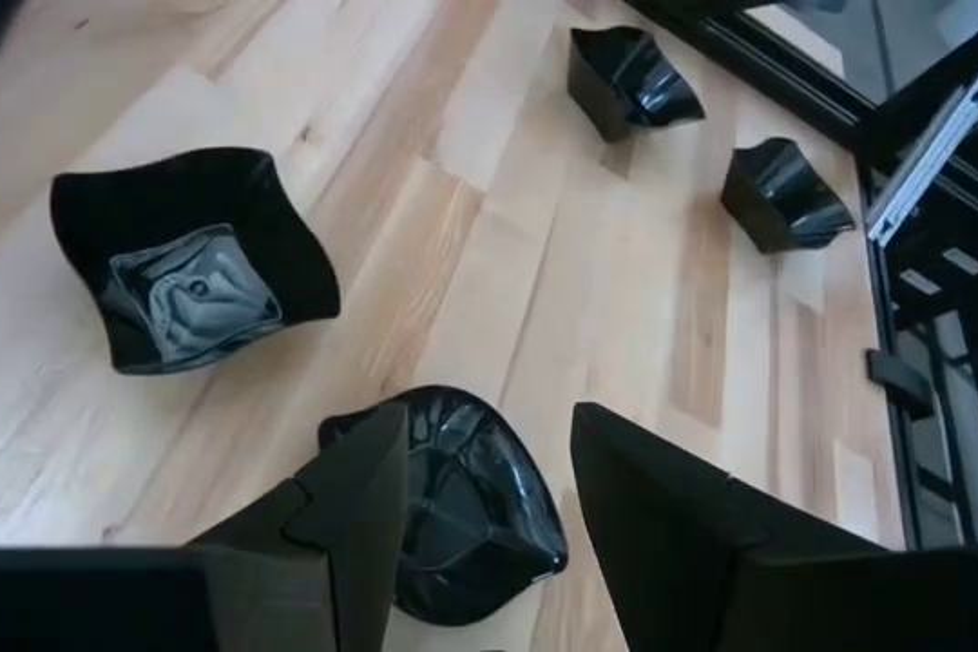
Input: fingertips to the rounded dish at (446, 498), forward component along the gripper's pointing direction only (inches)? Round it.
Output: 4 in
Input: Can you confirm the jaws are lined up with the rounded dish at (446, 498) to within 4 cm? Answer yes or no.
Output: no
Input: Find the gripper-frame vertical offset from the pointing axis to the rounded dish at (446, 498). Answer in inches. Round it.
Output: down by 3 in
